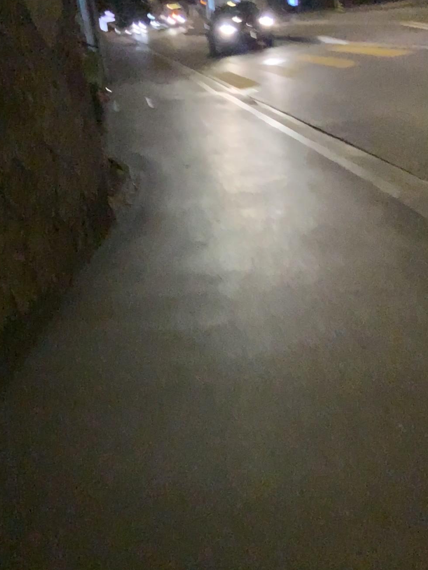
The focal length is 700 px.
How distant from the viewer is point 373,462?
226 cm

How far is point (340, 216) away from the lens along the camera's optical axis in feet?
15.7

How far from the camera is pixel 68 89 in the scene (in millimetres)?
4581

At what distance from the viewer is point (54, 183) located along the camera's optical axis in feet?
14.2

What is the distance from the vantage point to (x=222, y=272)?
4017 mm

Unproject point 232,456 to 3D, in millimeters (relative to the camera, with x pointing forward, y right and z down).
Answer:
(2353, 61, 580)

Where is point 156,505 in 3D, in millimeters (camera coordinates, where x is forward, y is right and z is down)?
(2149, -178, 684)

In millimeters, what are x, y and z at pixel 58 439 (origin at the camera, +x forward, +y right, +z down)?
(2554, -575, 572)

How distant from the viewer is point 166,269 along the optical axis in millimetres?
4177

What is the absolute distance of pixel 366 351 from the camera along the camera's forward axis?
297 centimetres

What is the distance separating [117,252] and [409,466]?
2.79 meters

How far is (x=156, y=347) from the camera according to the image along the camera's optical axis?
10.5 feet

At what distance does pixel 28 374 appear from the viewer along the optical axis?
3.08 metres

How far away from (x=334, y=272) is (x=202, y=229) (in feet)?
4.11

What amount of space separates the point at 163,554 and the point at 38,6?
134 inches

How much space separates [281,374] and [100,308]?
125 centimetres
